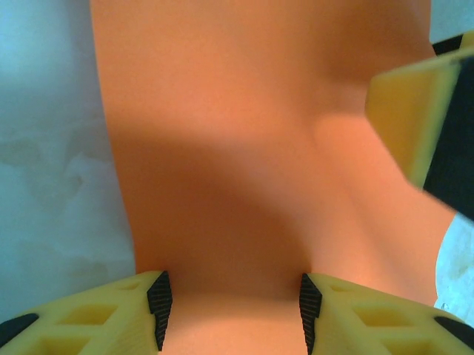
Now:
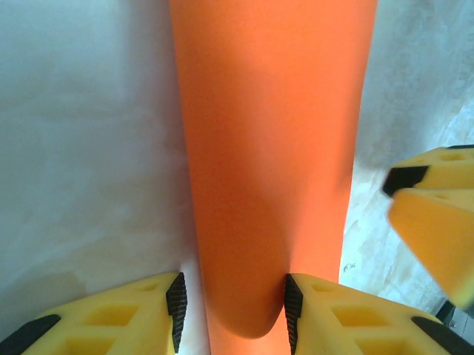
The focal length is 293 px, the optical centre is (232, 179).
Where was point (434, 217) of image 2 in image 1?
out of view
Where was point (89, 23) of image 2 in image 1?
out of view
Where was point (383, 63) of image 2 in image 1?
[446, 23]
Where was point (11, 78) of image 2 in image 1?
out of view
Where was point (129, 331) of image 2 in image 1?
on the gripper
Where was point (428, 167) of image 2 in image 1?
out of view
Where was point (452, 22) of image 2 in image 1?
out of view
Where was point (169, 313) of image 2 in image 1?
on the gripper
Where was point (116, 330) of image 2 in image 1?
on the gripper
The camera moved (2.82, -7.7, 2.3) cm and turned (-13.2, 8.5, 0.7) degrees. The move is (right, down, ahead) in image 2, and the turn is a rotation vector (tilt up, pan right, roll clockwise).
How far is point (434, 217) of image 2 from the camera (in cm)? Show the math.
Same point in image 1: out of view, so can't triangulate
Estimated depth ≈ 10.1 cm
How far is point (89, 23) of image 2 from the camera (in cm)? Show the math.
Same point in image 1: out of view, so can't triangulate
Estimated depth ≈ 6.0 cm
